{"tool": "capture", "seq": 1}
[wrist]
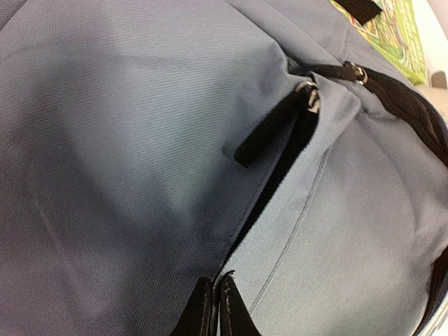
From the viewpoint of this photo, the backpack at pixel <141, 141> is 10 cm away.
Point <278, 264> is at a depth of 13 cm.
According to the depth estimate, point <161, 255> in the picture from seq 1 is 11 cm from the camera.
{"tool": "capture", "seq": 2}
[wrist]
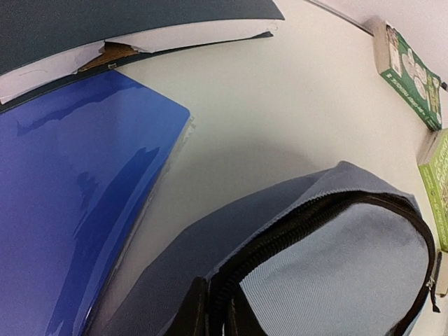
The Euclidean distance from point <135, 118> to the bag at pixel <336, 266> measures 19 cm.
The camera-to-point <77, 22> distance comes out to 13 cm.
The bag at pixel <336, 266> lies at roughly 16 cm from the camera.
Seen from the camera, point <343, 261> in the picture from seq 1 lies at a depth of 15 cm.
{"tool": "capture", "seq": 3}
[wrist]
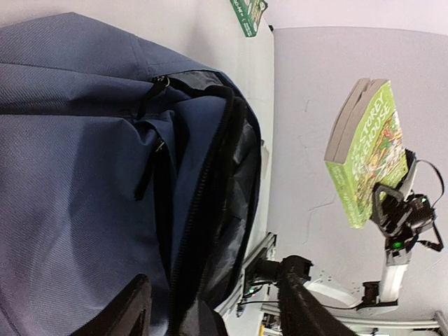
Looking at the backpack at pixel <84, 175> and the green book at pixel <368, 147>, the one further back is the green book.
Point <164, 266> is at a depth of 22 cm.
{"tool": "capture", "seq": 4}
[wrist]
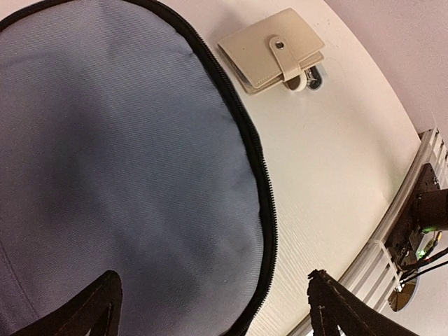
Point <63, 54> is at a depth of 14 cm.
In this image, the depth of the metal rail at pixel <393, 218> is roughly 27 cm.
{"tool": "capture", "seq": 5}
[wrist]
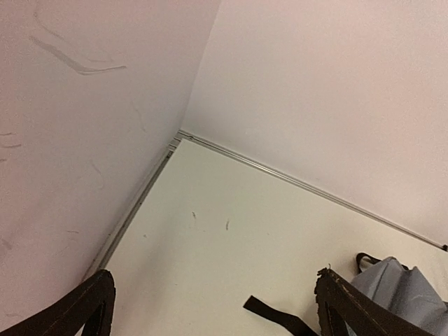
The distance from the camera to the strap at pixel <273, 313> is 32 cm.
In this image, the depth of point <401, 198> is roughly 57 cm.
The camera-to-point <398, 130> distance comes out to 46 cm.
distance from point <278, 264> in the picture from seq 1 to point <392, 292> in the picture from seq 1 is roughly 14 cm
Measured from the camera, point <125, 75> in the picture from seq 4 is 15 cm away.
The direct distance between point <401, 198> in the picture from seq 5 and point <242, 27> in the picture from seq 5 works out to 66 cm.
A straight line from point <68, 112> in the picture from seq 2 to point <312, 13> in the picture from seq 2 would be 32 cm long.
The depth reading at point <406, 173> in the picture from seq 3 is 32 cm.
